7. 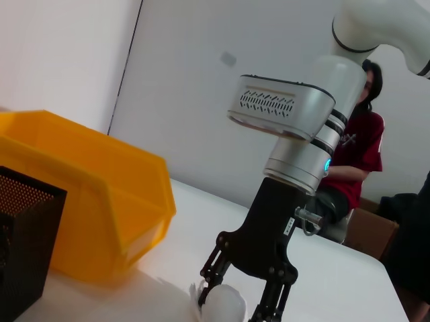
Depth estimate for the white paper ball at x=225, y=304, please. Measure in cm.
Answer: 39.3 centimetres
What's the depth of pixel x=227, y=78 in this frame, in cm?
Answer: 78.6 centimetres
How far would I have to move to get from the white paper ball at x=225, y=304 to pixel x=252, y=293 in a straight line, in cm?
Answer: 11.9 centimetres
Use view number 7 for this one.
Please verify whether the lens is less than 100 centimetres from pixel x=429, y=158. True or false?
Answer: False
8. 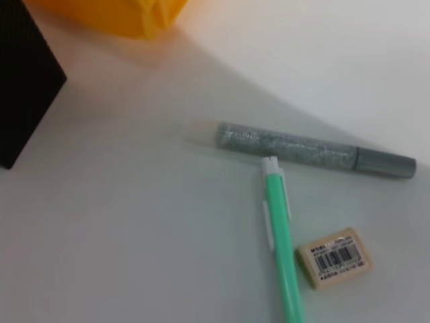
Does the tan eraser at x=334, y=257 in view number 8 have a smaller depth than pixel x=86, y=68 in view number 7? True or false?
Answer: True
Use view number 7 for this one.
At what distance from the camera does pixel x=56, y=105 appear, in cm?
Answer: 64.0 centimetres
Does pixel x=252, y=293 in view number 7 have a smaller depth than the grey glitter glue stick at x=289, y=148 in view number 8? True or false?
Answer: False
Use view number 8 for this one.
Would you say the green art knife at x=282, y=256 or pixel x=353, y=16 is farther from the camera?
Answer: Pixel x=353, y=16
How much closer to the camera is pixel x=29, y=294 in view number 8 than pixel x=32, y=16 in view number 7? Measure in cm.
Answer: 30.0 centimetres
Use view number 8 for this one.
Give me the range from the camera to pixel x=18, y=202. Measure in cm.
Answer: 23.4 centimetres
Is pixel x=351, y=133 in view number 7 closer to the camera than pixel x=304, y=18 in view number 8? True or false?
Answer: False
